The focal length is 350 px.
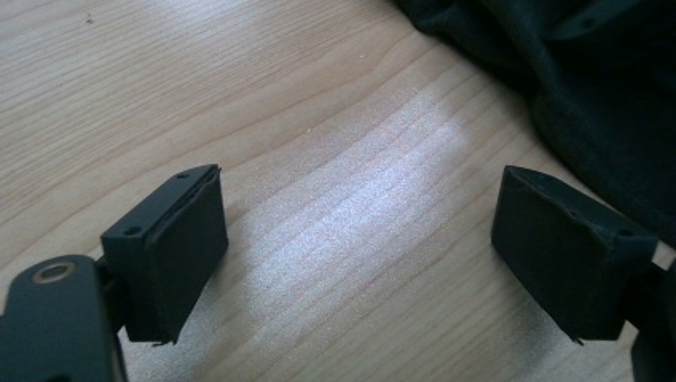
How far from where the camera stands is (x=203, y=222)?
0.260 feet

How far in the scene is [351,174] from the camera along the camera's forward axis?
0.112 m

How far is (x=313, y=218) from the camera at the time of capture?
105 mm

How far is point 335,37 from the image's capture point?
0.137m

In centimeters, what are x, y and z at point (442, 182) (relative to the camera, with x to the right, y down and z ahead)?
(3.3, -0.3, 11.1)

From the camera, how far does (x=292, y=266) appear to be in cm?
9.9

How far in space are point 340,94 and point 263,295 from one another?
0.242ft

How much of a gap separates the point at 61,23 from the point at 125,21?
0.082ft

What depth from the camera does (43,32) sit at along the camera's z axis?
136mm

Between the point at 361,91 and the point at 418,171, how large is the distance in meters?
0.037

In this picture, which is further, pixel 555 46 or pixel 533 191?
pixel 555 46

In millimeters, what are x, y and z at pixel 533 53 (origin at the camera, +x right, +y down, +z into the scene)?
(62, -44, 110)

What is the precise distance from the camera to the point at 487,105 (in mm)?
125

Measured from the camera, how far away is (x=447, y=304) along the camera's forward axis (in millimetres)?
95

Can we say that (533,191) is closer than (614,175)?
Yes

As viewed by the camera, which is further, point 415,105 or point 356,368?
point 415,105

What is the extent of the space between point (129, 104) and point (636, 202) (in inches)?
6.56
